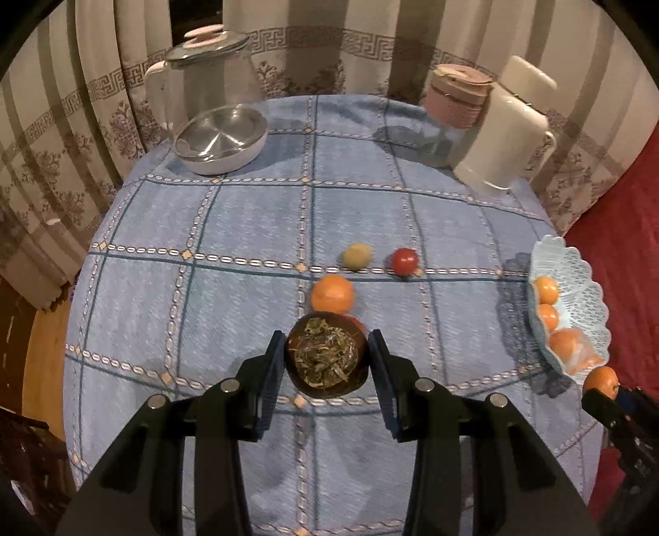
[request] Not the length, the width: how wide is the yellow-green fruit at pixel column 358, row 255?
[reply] roughly 30 mm
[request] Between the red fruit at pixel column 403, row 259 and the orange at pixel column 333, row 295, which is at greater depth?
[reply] It's the red fruit.
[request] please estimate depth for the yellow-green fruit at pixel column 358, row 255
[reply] I'd estimate 249 mm.
